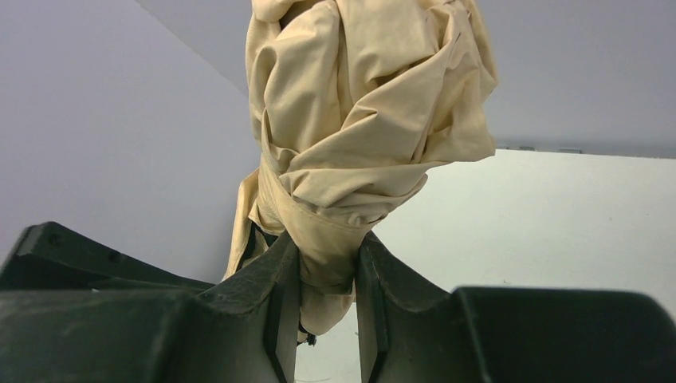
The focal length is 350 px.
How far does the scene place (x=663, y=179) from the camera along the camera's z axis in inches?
16.19

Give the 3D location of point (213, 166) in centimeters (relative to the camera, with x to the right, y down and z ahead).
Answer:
(-28.1, -5.6, 79.4)

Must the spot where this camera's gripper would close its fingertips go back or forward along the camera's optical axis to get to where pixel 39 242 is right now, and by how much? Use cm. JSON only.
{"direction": "forward", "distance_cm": 3.9}

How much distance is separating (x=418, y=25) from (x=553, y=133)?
0.51 metres

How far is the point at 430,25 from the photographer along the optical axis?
0.289 feet

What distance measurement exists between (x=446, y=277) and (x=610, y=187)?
0.787 ft

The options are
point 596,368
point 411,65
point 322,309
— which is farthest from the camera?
point 322,309

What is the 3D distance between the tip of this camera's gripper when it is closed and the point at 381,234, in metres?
0.47

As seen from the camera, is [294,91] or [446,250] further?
[446,250]

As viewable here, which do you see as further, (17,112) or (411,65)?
(17,112)

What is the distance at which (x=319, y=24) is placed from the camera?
0.295 ft

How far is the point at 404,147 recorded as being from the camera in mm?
94

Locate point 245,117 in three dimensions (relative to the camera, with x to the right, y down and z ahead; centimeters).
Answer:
(-21.7, -17.7, 83.7)

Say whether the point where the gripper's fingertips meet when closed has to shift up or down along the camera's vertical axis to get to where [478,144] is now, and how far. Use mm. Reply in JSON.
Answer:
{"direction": "up", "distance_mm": 32}

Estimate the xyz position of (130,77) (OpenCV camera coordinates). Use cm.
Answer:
(-39.1, -21.5, 65.3)

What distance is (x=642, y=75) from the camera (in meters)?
0.36

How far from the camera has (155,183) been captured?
0.71 m

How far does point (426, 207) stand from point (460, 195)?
59 mm

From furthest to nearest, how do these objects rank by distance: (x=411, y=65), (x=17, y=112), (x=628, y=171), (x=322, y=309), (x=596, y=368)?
1. (x=17, y=112)
2. (x=628, y=171)
3. (x=322, y=309)
4. (x=411, y=65)
5. (x=596, y=368)

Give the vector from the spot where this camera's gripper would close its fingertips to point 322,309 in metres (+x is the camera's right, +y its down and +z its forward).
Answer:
(-0.002, 0.027, -0.017)

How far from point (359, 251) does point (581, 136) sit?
0.50 meters

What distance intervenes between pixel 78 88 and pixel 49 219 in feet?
0.77

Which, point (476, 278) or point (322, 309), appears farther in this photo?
point (476, 278)

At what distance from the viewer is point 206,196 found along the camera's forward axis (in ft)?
2.60

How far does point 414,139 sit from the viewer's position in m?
0.09

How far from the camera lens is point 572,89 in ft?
1.35

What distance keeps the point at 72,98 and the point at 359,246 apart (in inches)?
27.18
